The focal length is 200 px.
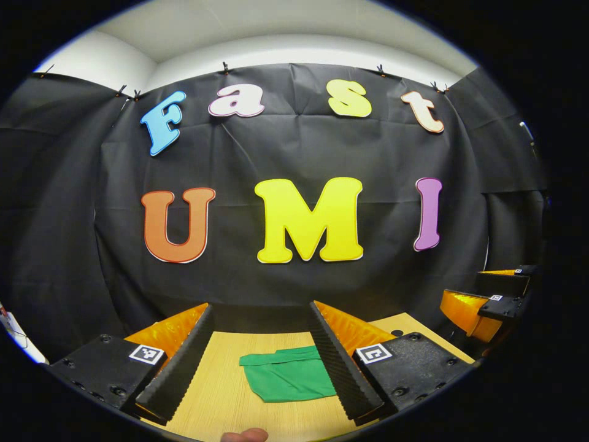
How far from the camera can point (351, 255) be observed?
590mm

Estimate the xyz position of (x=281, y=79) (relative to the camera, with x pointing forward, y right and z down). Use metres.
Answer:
(0.582, -0.023, -0.634)

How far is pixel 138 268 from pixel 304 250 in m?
0.600

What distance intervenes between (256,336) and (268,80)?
1123 millimetres

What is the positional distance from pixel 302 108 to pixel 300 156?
0.218 meters

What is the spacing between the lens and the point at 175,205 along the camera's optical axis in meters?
0.564

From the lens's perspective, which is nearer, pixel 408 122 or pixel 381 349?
pixel 381 349

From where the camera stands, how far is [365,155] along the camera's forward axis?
0.586 m

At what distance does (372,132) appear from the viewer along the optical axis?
590mm

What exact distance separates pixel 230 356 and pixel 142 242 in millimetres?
551

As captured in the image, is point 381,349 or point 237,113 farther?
point 237,113

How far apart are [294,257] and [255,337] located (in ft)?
1.260

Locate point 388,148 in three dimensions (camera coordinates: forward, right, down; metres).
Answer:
(0.594, 0.341, -0.284)

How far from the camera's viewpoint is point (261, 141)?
22.63 inches

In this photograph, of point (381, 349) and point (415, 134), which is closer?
point (381, 349)

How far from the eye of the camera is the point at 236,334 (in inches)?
23.27

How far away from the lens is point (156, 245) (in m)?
0.547

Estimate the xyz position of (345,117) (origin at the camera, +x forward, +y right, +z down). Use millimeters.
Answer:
(582, 193, -406)

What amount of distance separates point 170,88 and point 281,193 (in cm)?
78.2

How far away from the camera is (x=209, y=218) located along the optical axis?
22.18 inches

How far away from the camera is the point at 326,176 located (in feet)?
1.901
